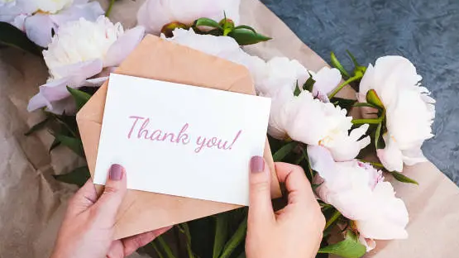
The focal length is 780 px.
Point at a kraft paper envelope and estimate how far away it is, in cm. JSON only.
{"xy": [176, 72], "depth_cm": 71.5}
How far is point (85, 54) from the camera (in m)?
0.75
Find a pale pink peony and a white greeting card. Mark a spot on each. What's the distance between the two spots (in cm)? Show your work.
Pale pink peony: pixel (82, 59), depth ≈ 74.9 cm
White greeting card: pixel (181, 138), depth ≈ 72.1 cm
Gap in the image plane ≈ 12.4 cm
Depth gap = 74.9 - 72.1 = 2.8 cm
Distance = √(gap in the image plane² + depth gap²) = √(12.4² + 2.8²) = 12.7 cm
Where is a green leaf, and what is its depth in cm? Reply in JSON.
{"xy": [227, 253], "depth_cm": 75.4}
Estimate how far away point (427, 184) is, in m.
0.83
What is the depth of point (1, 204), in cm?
80.8
